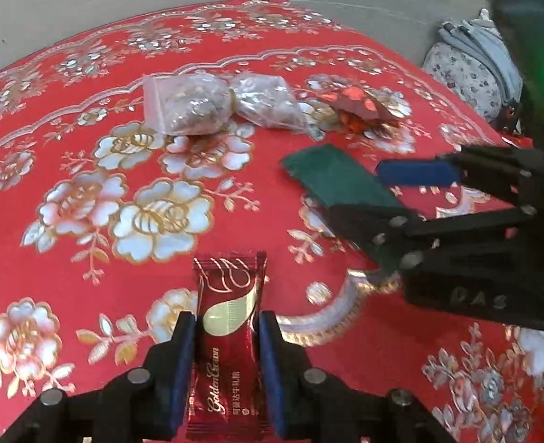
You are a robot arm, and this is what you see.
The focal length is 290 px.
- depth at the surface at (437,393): 11.7 centimeters.
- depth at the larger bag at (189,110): 17.1 centimeters.
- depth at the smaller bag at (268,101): 20.0 centimeters.
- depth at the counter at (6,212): 13.9 centimeters.
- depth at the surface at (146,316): 12.2 centimeters.
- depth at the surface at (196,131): 18.0 centimeters.
